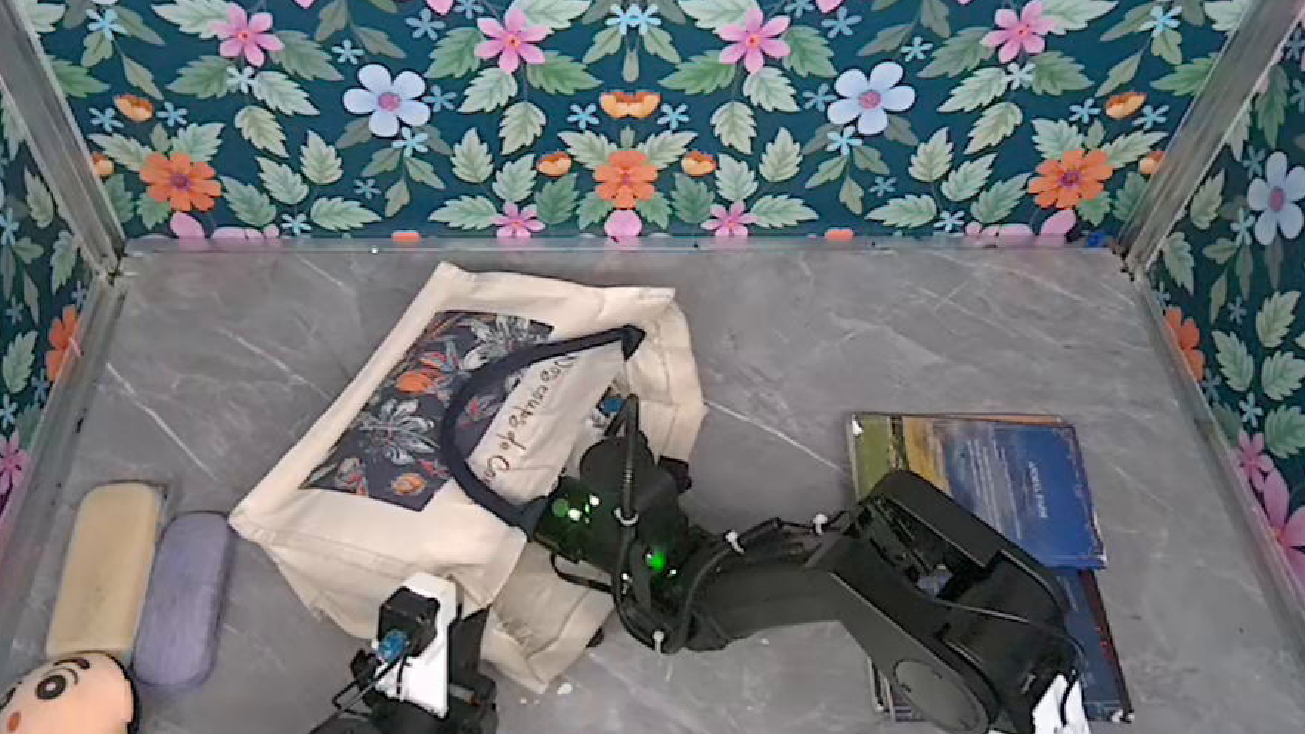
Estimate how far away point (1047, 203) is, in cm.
122.5
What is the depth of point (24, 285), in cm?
111.6
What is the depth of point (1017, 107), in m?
1.131
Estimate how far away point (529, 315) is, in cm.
98.8
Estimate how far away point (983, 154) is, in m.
1.174
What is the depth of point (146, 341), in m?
1.150
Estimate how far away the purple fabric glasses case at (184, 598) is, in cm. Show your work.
Actual span ≈ 16.1 cm
Opposite edges: (166, 690), (203, 506)
Apparent span = √((203 − 166)² + (690 − 506)²) = 188 px
Focal length ≈ 1080 px
Distance = focal length × actual span / apparent span = 1080 × 16.1 / 188 = 92.5 cm
